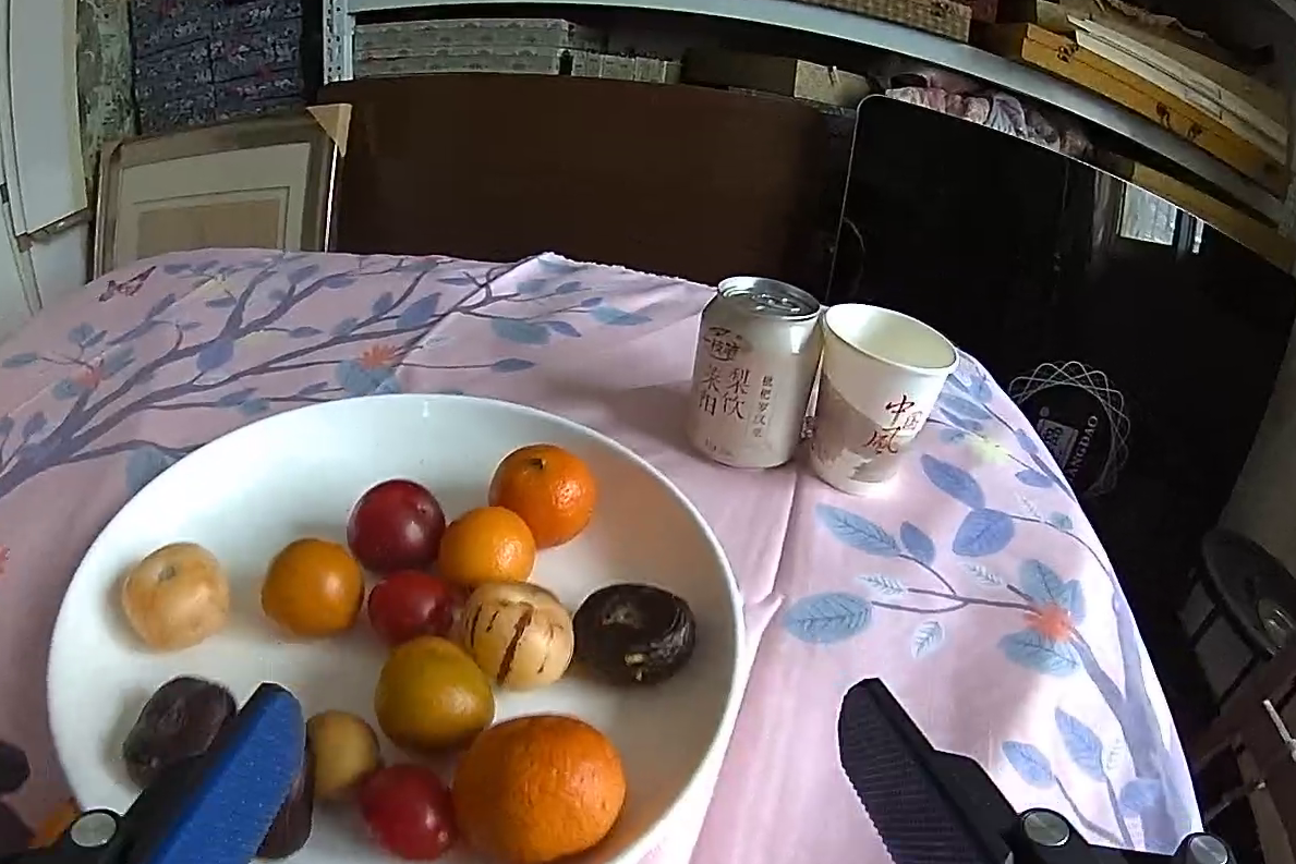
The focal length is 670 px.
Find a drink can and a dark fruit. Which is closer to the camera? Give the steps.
Drink can: at (753, 379), depth ≈ 31.7 cm
Dark fruit: at (632, 630), depth ≈ 22.5 cm
Compare the depths: 22.5 < 31.7
Closer to the camera: dark fruit
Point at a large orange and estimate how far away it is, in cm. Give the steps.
Location: (547, 487)
Endpoints: (508, 456), (586, 525)
Apparent size = √((586 − 508)² + (525 − 456)²) = 104 px
Real size ≈ 4.3 cm
Distance = focal length × real size ÷ apparent size = 670 × 4.3 ÷ 104 = 27.7 cm
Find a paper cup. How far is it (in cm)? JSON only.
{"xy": [886, 364], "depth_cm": 28.0}
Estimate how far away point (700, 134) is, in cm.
93.3
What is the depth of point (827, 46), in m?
0.906
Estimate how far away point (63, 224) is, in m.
1.089
